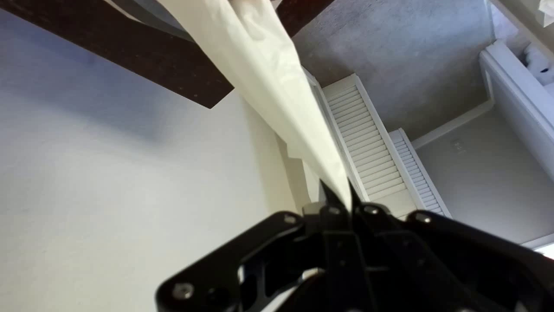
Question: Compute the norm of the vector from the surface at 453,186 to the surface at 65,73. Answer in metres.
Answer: 2.883 m

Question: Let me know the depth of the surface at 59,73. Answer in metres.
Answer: 0.779 m

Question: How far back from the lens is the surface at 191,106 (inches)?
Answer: 45.2 in

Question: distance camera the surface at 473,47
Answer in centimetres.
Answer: 208.5 cm

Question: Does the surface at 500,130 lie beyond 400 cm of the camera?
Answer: no

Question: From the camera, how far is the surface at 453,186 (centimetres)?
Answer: 276.7 cm

